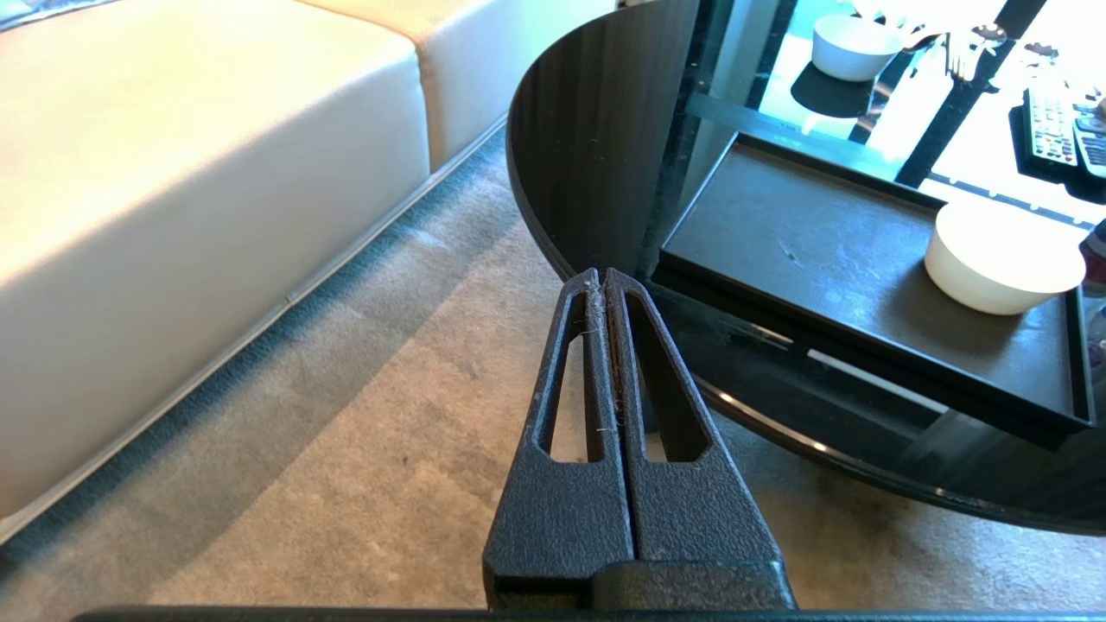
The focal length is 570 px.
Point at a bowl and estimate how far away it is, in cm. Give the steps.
Position in the image: (858, 44)
Endpoints: (813, 42), (893, 56)
Size in pixels = sqrt((893 - 813)^2 + (56 - 42)^2) = 81 px
Physical size: about 10.9 cm
Depth = focal length * physical size / size in pixels = 570 * 10.9 / 81 = 76.7 cm
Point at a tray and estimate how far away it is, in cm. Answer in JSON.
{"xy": [797, 243], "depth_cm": 54.6}
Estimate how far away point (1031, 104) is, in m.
0.75
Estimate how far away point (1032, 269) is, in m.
0.48
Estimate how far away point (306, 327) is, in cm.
103.4
